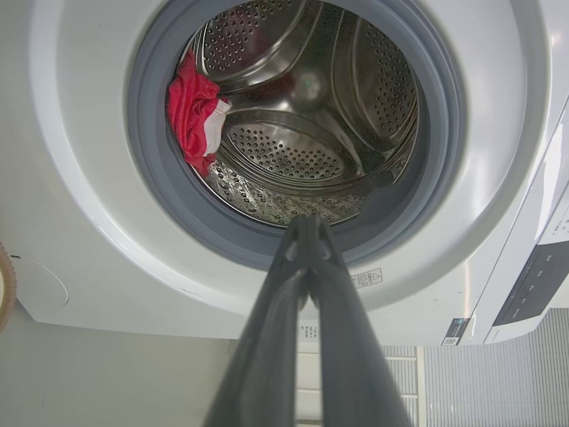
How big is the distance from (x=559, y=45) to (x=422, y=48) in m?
0.112

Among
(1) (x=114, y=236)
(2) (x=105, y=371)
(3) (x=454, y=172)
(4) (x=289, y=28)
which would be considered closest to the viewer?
(3) (x=454, y=172)

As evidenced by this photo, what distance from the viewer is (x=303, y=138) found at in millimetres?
702

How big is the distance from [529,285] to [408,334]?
0.178 metres

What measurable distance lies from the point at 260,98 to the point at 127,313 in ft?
1.581

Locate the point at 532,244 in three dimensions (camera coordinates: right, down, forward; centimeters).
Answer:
(29.6, 3.7, 32.1)

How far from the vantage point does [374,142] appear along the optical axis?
2.200 ft

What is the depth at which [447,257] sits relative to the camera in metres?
0.351

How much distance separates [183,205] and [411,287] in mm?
310

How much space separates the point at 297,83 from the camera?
624 mm

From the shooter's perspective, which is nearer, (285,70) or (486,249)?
(486,249)

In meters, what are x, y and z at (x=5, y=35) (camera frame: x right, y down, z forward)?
(-0.249, -0.159, 0.266)

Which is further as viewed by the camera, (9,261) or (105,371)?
(105,371)

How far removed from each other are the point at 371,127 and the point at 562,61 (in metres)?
0.441

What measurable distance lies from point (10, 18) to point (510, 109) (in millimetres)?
458

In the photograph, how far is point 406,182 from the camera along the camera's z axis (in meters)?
0.344

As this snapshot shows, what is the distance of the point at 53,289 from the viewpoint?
462 mm

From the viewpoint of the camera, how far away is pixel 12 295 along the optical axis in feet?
1.211

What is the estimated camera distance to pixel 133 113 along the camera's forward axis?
0.312 m

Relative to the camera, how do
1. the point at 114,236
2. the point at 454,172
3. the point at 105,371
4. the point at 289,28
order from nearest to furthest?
1. the point at 454,172
2. the point at 114,236
3. the point at 289,28
4. the point at 105,371

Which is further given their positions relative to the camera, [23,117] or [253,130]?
[253,130]

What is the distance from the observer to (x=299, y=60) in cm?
59.5

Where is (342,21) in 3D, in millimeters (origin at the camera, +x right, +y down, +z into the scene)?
(108, -360, 529)
